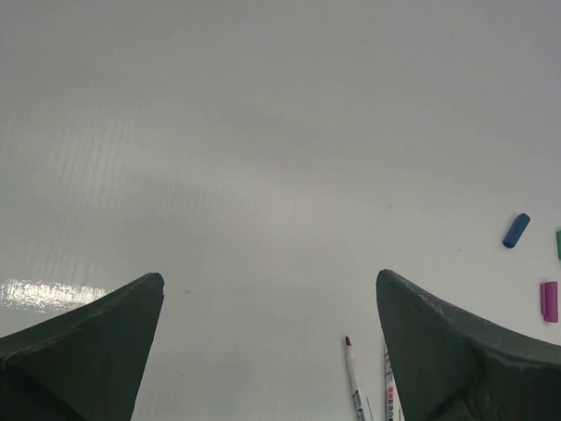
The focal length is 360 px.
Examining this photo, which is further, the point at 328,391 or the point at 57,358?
the point at 328,391

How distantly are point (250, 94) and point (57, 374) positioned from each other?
25.5 cm

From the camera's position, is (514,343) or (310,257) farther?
(310,257)

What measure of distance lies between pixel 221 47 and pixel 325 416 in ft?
0.968

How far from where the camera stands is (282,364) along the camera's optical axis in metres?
0.251

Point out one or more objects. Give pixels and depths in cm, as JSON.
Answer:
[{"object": "blue cap", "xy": [516, 230], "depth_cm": 35.6}]

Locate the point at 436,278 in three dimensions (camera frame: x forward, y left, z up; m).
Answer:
(0.317, -0.139, -0.061)

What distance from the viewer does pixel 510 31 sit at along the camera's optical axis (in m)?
0.450

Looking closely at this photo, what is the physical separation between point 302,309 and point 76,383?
19.5 centimetres

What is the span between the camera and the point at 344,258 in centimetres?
28.9

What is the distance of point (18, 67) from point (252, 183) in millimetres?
172

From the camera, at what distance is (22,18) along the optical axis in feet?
0.816

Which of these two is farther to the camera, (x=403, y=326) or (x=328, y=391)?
(x=328, y=391)

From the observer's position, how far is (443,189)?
345 millimetres

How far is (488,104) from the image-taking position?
1.313 feet

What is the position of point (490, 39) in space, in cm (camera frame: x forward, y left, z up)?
(43.1, -25.4, 20.7)

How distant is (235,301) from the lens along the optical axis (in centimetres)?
25.1

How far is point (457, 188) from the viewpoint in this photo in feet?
1.156
